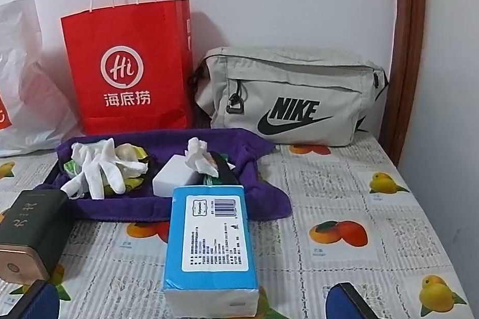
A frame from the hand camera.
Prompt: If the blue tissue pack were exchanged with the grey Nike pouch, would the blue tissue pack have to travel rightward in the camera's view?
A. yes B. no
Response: A

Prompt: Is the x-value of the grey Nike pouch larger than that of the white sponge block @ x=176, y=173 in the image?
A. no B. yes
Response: B

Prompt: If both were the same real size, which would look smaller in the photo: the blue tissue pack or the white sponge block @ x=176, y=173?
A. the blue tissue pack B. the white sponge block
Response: B

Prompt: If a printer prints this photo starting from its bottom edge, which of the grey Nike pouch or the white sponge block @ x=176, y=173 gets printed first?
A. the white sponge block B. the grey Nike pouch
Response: A

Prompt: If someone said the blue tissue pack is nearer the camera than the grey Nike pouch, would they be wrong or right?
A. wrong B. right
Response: B

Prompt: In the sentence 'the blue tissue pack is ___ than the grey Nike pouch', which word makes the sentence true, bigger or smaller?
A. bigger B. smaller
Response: B

